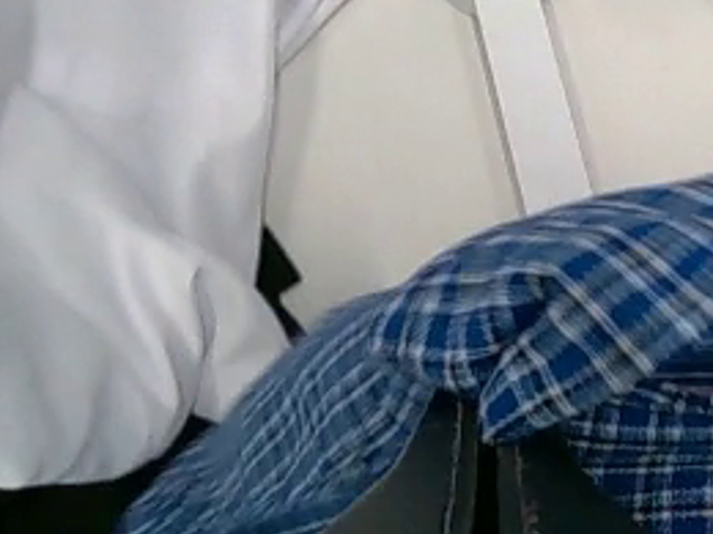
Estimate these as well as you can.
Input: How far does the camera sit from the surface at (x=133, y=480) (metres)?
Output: ~0.355 metres
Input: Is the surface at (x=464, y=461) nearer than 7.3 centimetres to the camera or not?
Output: no
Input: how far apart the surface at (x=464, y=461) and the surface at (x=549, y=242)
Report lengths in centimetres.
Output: ~2.9 centimetres
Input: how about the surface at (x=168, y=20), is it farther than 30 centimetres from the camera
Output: yes
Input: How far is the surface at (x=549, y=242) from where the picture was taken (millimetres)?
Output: ~124 millimetres
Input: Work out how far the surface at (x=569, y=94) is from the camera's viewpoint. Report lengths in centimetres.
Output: ~47.7 centimetres
